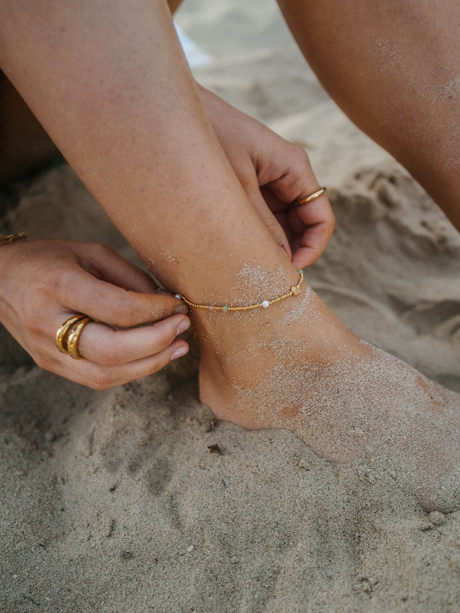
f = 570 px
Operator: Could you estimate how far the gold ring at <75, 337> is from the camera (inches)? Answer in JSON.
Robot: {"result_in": 10.6}
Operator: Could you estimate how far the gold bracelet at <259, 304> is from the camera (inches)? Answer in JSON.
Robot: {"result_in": 11.9}
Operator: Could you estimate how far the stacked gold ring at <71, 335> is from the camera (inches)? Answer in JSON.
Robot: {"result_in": 10.7}
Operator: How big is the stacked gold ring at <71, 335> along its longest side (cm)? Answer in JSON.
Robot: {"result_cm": 1.9}
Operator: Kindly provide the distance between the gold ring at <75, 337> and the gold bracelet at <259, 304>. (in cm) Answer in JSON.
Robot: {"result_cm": 9.6}
